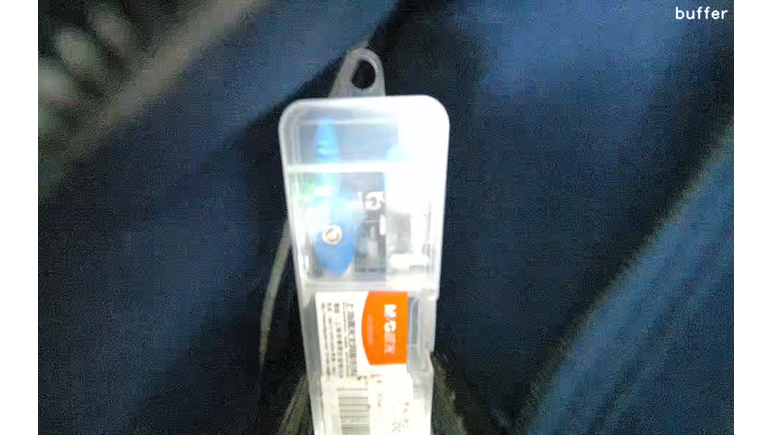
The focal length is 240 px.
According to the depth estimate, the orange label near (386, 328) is 8.3 cm from the camera.
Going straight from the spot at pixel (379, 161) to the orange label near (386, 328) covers 5.3 cm.
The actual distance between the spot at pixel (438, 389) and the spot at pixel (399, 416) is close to 2.2 cm.
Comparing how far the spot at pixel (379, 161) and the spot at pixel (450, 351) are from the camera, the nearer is the spot at pixel (379, 161).
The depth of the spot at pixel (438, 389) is 7.9 cm.
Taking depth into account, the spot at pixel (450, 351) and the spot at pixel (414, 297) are 4.8 cm apart.
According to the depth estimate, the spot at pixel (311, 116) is 7.5 cm from the camera.
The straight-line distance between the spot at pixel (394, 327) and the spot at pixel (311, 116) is 7.0 cm.
